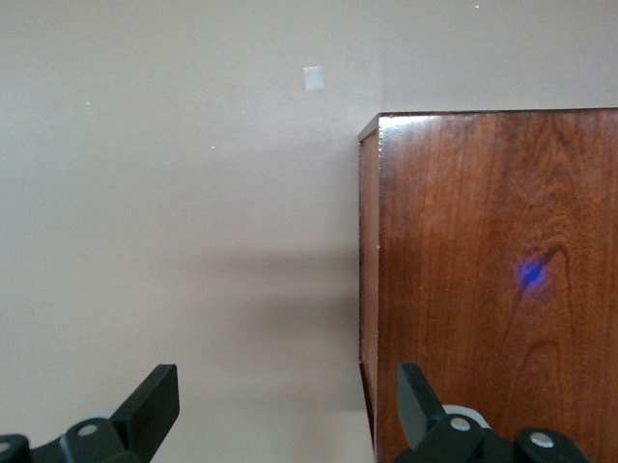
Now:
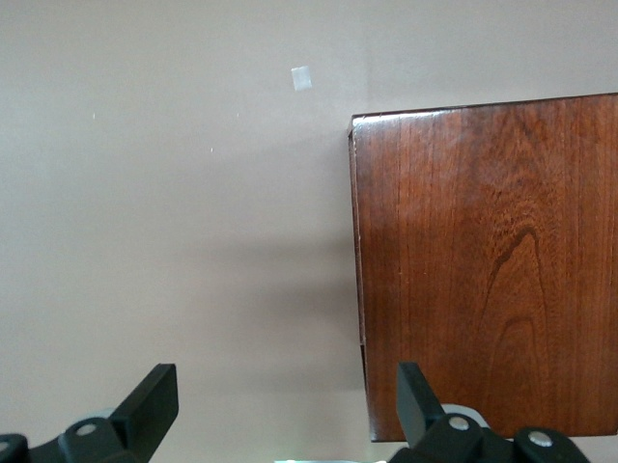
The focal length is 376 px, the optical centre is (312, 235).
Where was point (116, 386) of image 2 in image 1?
[90, 398]
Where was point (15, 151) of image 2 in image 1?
out of view
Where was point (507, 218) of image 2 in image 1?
[537, 234]
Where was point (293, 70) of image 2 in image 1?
[305, 69]
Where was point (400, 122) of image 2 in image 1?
[430, 123]
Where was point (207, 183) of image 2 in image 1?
[205, 183]
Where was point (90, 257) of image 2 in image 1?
[72, 255]
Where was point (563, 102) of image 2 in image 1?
[604, 113]
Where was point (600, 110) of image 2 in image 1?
out of view
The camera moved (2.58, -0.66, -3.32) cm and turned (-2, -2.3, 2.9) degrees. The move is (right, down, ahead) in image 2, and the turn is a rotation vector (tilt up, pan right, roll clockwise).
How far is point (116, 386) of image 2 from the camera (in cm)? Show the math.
Match in image 1: (90, 398)
Lens distortion: small
Corrected for the turn = (90, 398) rotated by (2, 2.3, -2.9) degrees = (121, 389)
Disparity in x = 121 - 116 = 5 px, too small to triangulate
Depth by eye ~ 64.8 cm
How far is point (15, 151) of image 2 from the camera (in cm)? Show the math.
Match in image 1: out of view, so can't triangulate
Depth by eye ~ 57.2 cm
